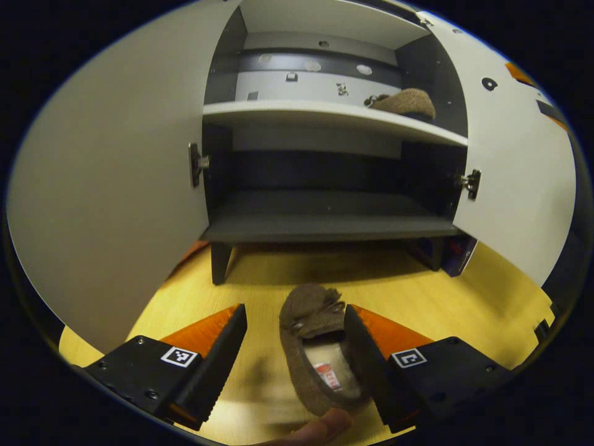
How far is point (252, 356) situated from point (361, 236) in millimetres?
235

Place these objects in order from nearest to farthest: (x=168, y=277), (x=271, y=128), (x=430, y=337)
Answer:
(x=430, y=337), (x=168, y=277), (x=271, y=128)

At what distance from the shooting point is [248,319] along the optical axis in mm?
247

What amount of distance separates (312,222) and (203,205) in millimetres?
157

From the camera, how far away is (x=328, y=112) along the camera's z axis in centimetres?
22.0

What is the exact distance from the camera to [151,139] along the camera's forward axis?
0.371 ft

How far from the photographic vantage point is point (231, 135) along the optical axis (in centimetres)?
41.6

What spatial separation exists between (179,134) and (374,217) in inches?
12.34

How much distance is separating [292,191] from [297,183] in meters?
0.051

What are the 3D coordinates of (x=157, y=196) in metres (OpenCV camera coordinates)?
(-0.119, -0.027, 0.137)

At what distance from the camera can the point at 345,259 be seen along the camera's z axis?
398 mm

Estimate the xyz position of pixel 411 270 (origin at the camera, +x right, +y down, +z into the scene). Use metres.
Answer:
(0.241, 0.112, 0.354)

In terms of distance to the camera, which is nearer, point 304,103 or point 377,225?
point 304,103

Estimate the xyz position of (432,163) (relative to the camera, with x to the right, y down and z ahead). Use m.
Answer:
(0.313, -0.159, 0.360)

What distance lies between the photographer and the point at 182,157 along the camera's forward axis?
172mm

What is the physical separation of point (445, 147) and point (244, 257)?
19.83 inches

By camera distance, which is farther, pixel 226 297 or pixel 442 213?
pixel 442 213

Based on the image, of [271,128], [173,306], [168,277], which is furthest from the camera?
[271,128]

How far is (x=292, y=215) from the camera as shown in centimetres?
31.8

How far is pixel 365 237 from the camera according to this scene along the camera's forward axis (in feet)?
0.888

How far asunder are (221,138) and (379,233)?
1.119 ft

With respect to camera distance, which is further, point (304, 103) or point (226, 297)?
point (226, 297)

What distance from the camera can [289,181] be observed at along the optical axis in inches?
19.69
